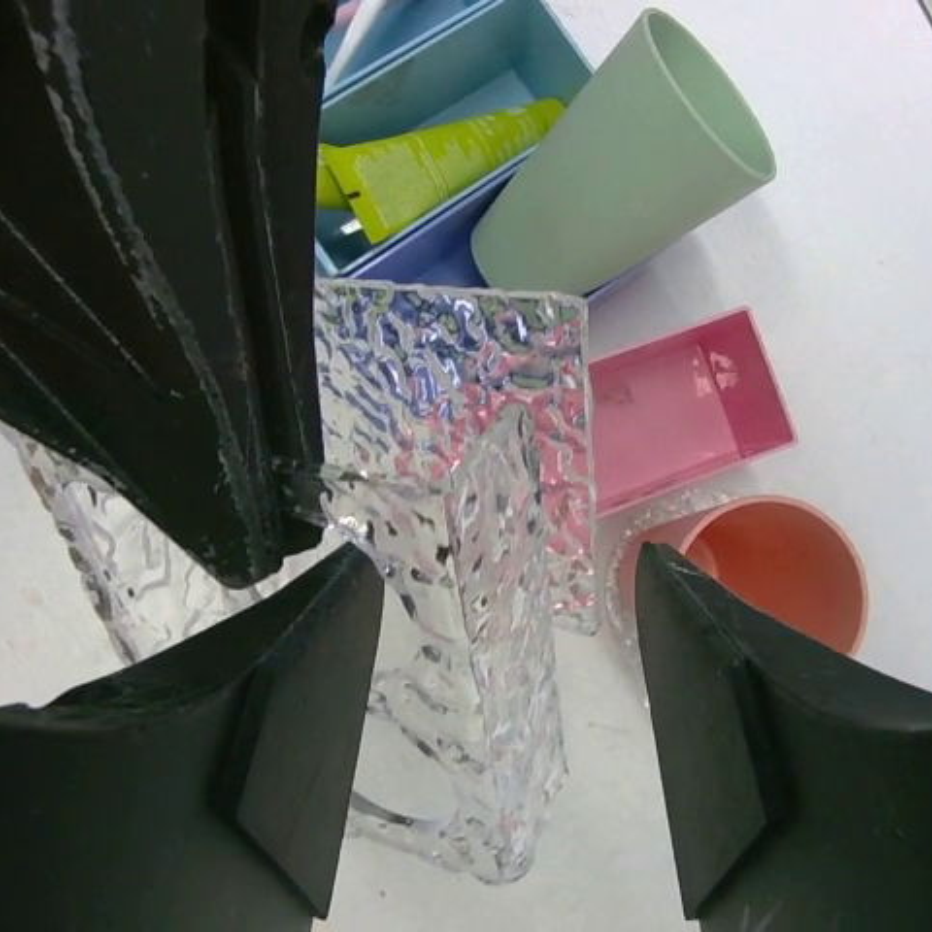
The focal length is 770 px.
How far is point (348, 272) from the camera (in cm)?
35.0
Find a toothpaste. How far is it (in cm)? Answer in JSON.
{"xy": [430, 152], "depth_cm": 36.6}
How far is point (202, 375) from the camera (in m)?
0.10
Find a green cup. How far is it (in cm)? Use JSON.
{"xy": [624, 175], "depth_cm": 30.7}
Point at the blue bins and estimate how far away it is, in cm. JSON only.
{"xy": [488, 68], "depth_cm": 42.3}
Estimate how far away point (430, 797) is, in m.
0.15
